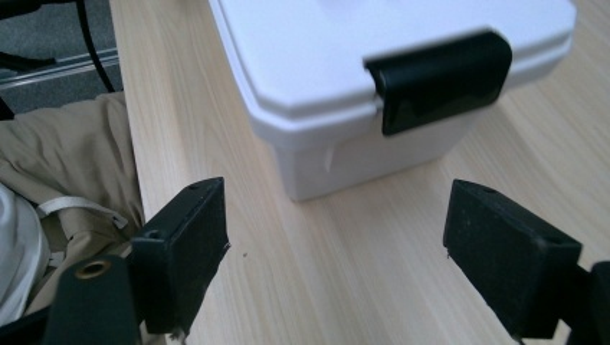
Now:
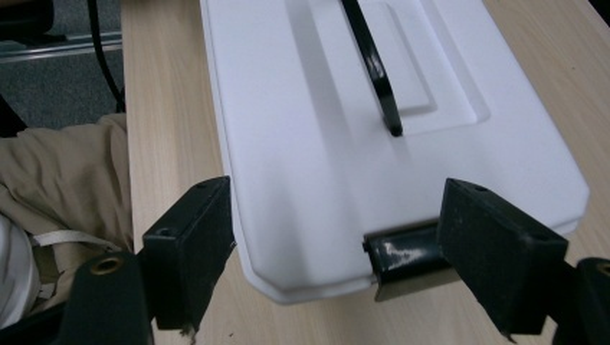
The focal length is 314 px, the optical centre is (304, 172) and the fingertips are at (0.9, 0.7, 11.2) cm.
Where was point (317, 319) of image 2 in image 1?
[329, 230]
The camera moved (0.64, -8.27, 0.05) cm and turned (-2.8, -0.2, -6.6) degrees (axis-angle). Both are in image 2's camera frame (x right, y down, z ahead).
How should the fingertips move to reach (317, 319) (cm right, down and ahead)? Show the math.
In image 1: (329, 230)
Lens distortion: small
Corrected for the turn = (329, 230) rotated by (2.8, 0.2, 6.6) degrees = (324, 217)
Shift in y = 217 − 319 = -102 px
Pixels from centre = 217 − 172 = 45 px
Depth = (focal length × move down − pixels from centre × move ahead) / shift = (314 × (-8.27) − 45 × 0.05) / (-102) = (-2596.78 − 2.25) / (-102) = -2599.03 / (-102) = 25.5 cm
Right of the camera ≈ 1.0 cm
Down from the camera ≈ 12.1 cm
Offset = (right, down, depth) − fingertips = (1.0, 12.1, 25.5) − (0.9, 0.7, 11.2) = (0.1, 11.4, 14.3) cm
Would closing now pinch that exact spot? no
